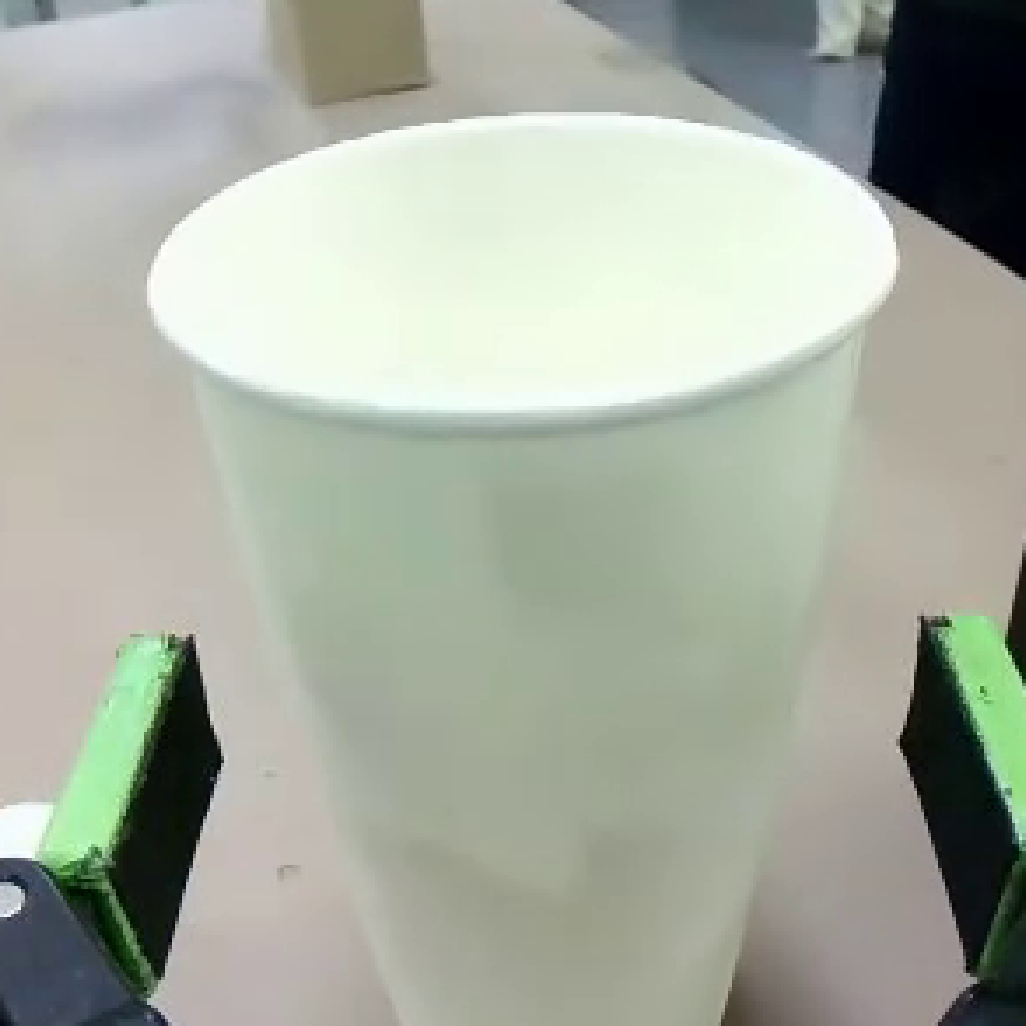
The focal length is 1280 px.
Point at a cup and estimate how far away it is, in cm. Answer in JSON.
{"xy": [527, 555], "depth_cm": 12.3}
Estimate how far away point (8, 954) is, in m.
0.084
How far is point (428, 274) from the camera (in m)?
0.190
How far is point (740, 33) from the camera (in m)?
4.652
